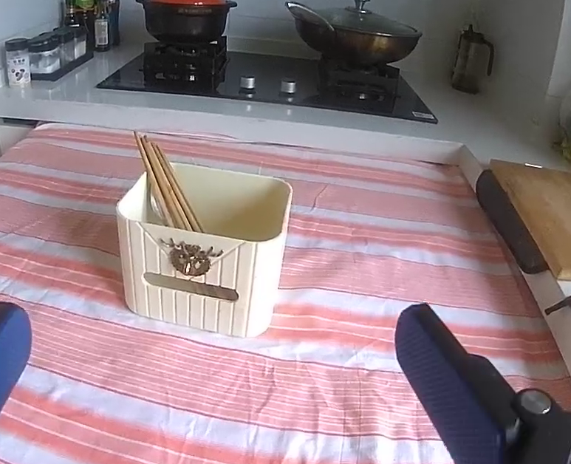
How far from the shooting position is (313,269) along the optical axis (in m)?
0.57

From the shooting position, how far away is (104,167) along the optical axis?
2.345 ft

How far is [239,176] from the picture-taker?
50.5 centimetres

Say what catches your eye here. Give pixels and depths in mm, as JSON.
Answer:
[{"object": "stove", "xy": [270, 86], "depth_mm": 1009}, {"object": "striped cloth", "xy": [219, 437], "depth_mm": 365}]

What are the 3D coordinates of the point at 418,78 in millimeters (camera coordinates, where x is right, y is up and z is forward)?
(411, 442, 1267)

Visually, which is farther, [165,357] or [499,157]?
[499,157]

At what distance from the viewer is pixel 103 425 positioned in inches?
13.83

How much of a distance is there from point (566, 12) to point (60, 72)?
1190 mm

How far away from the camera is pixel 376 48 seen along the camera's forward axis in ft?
3.09

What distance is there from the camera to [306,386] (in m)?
0.42

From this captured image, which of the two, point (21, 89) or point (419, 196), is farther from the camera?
point (21, 89)

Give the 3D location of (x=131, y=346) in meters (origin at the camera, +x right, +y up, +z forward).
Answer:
(-0.151, -0.120, 0.432)

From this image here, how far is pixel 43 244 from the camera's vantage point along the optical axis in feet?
1.74

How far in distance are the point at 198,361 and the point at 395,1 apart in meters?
1.20

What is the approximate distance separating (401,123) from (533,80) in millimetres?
383

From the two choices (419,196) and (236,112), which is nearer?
(419,196)

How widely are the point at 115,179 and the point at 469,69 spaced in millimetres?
1044

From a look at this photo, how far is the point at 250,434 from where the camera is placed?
0.37m
